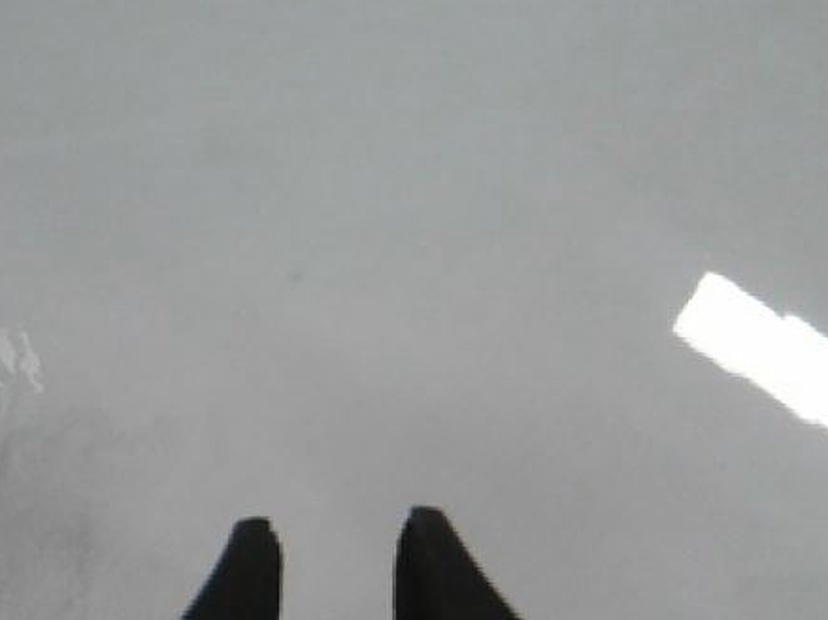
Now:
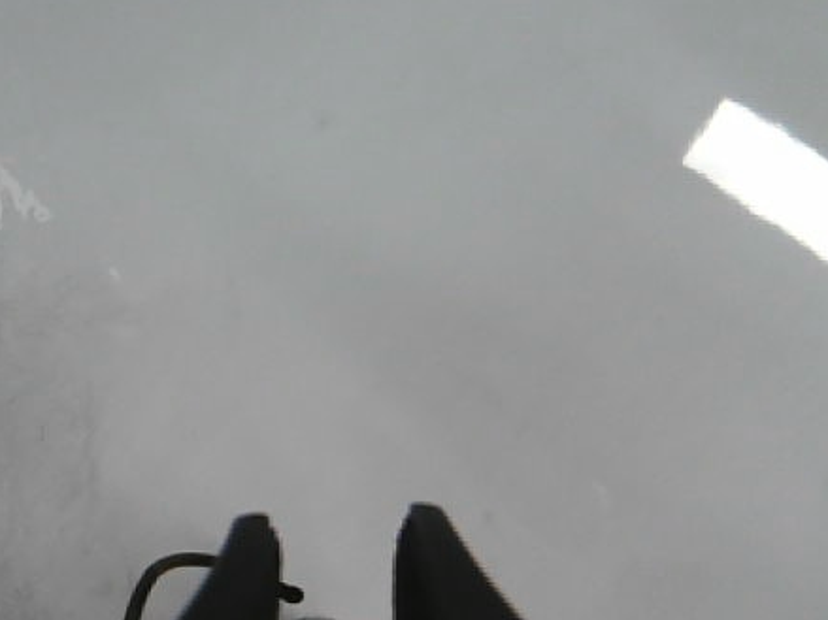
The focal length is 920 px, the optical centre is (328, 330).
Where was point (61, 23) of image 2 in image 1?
[80, 198]
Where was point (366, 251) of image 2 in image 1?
[333, 387]
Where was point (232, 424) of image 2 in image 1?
[212, 540]
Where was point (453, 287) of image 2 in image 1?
[408, 417]
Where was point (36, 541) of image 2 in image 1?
out of view
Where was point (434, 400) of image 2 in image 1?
[391, 517]
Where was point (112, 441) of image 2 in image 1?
[104, 557]
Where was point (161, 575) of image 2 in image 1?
out of view
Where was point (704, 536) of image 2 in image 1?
out of view
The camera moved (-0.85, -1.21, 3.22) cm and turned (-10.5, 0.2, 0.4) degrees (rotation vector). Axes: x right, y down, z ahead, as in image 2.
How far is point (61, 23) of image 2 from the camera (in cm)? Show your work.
In image 1: (80, 198)
Lens distortion: small
Without the rotation = (80, 198) rotated by (10.5, -0.2, -0.4) degrees = (64, 21)
Disparity in x = 64 − 61 = 3 px, too small to triangulate
Depth ≈ 25.0 cm
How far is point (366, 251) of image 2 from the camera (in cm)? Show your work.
In image 1: (333, 387)
Lens distortion: small
Without the rotation = (333, 387) rotated by (10.5, -0.2, -0.4) degrees = (330, 218)
Disparity in x = 330 − 366 = -36 px
Pixels from centre = 330 − 328 = 2 px
Depth = (focal length × move right − pixels from centre × move ahead) / disparity = (920 × (-0.85) − 2 × 3.22) / (-36) = (-782 − 6.44) / (-36) = -788.44 / (-36) = 21.9 cm
